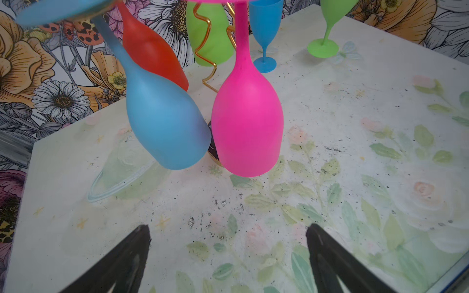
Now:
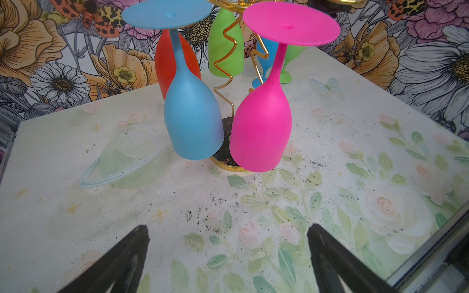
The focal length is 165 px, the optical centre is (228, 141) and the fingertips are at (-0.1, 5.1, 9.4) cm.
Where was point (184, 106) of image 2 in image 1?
[145, 112]
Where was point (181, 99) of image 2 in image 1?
[141, 104]
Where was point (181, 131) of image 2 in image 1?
[151, 140]
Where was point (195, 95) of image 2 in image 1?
[156, 96]
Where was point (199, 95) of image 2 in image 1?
[162, 94]
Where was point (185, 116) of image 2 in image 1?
[150, 123]
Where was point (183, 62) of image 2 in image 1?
[130, 62]
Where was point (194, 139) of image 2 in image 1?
[168, 147]
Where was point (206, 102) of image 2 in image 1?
[174, 101]
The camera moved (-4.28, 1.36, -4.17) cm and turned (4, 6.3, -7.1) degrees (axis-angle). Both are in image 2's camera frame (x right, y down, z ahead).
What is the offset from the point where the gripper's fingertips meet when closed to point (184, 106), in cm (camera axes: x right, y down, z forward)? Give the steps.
Match in image 1: (145, 112)
Lens distortion: small
Corrected for the turn = (145, 112) rotated by (-4, -6.3, 7.1) degrees = (126, 111)
Parallax in x = 126 - 184 = -58 px
Pixels from centre = 126 - 228 = -102 px
Depth = (focal length * move right - pixels from centre * move ahead) / parallax = (165 * (-4.28) - (-102) * (-4.17)) / (-58) = (-706.2 - 425.34) / (-58) = -1131.54 / (-58) = 19.5 cm
Right of the camera ~ -5.2 cm
Down from the camera ~ -3.8 cm
Offset = (right, down, depth) - fingertips = (-5.2, -3.8, 19.5) - (-0.1, 5.1, 9.4) = (-5.1, -8.9, 10.1) cm
If I closed now, would that point be between the fingertips? no
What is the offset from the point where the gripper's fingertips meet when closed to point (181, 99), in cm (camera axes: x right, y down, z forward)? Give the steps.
Match in image 1: (141, 104)
Lens distortion: small
Corrected for the turn = (141, 104) rotated by (-4, -6.3, 7.1) degrees = (123, 102)
Parallax in x = 123 - 181 = -58 px
Pixels from centre = 123 - 228 = -105 px
Depth = (focal length * move right - pixels from centre * move ahead) / parallax = (165 * (-4.28) - (-105) * (-4.17)) / (-58) = (-706.2 - 437.85) / (-58) = -1144.05 / (-58) = 19.7 cm
Right of the camera ~ -5.6 cm
Down from the camera ~ -4.6 cm
Offset = (right, down, depth) - fingertips = (-5.6, -4.6, 19.7) - (-0.1, 5.1, 9.4) = (-5.5, -9.7, 10.3) cm
If I closed now, would that point be between the fingertips? no
